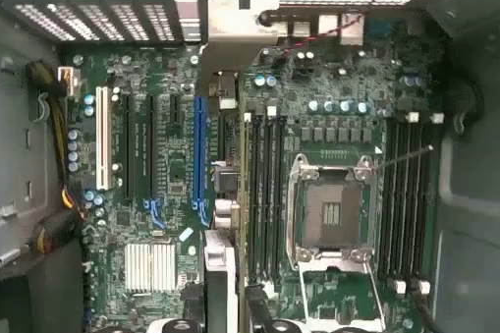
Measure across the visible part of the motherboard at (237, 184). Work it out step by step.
Actual span ≈ 31.3 cm
Edge pixels: (71, 184), (435, 184)
Span in the image = 435 - 71 = 364 px
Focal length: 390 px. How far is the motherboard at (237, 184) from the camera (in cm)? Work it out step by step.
Depth = focal length * actual span / span in the image = 390 * 31.3 / 364 = 33.5 cm
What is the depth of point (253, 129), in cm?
33.0
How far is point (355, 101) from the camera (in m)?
0.33
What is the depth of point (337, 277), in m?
0.34
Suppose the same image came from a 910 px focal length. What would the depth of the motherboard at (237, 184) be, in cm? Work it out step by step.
Depth = focal length * actual span / span in the image = 910 * 31.3 / 364 = 78.2 cm
